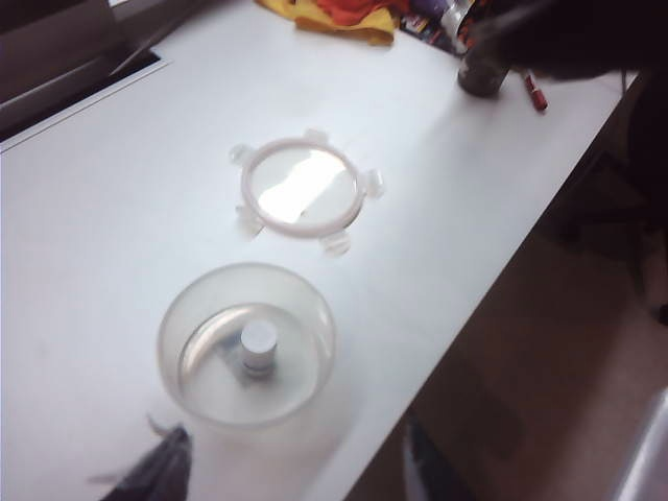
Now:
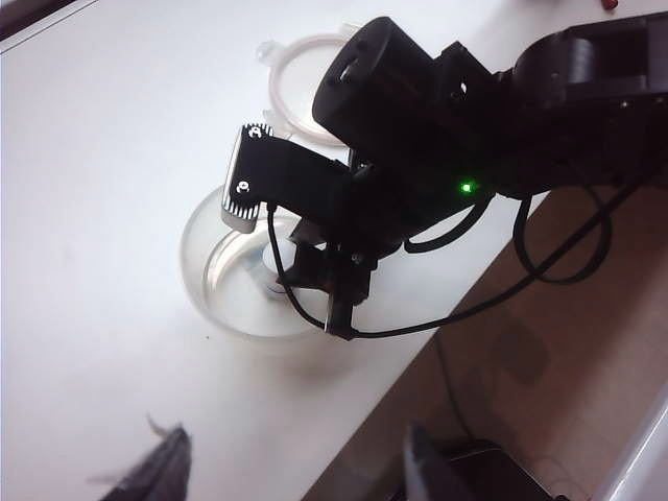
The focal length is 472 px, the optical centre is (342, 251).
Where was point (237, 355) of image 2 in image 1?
[212, 445]
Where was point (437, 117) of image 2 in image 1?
moved
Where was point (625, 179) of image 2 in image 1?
moved
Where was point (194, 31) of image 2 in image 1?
[171, 138]
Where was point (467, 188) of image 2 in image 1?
moved
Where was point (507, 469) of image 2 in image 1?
out of view
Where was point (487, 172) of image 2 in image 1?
moved
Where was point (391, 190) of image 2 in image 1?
moved
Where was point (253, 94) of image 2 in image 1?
[226, 192]
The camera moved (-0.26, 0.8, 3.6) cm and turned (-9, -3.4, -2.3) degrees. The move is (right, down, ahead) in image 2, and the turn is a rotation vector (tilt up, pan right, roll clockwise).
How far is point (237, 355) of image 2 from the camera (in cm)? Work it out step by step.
Match in image 1: (212, 445)
Lens distortion: small
Without the rotation = (212, 445) rotated by (9, 3.4, 2.3) degrees = (241, 356)
Parallax in x = 241 - 237 = 4 px, too small to triangulate
Depth ~ 42.9 cm
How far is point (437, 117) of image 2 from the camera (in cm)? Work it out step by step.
Match in image 1: it moved, so can't triangulate
Depth ~ 21.8 cm
